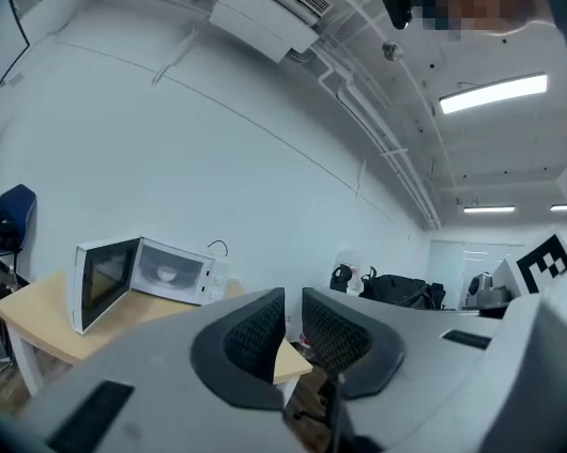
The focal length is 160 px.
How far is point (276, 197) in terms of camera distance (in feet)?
4.65

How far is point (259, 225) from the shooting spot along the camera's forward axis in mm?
1344

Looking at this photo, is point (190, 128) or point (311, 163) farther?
point (311, 163)

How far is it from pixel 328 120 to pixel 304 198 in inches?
44.84

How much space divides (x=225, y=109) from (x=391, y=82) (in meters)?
2.17

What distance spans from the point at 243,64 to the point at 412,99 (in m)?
2.28

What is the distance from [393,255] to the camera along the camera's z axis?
2.72 m

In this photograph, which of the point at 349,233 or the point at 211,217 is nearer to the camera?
the point at 211,217

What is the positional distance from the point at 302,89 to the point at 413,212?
12.291 feet

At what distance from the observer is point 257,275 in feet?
4.43

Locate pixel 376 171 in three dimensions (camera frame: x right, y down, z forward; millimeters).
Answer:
(1515, -880, 2312)

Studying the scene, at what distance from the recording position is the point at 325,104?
67.22 inches

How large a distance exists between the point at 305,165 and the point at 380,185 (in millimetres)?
1621

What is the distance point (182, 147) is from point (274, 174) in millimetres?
783

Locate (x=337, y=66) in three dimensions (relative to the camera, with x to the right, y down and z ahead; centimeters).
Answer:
(50.0, -148.2, 104.0)

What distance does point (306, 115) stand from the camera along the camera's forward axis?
5.118 feet

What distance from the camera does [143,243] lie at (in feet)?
1.75

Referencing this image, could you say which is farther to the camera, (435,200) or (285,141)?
(435,200)

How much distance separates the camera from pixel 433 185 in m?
2.65

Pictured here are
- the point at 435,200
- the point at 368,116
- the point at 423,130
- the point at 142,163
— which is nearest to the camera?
the point at 142,163

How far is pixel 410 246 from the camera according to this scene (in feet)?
10.66

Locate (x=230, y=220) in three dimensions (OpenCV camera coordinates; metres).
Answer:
(-0.410, -0.042, 1.220)

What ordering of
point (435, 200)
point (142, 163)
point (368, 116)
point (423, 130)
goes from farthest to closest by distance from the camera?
point (435, 200), point (423, 130), point (368, 116), point (142, 163)
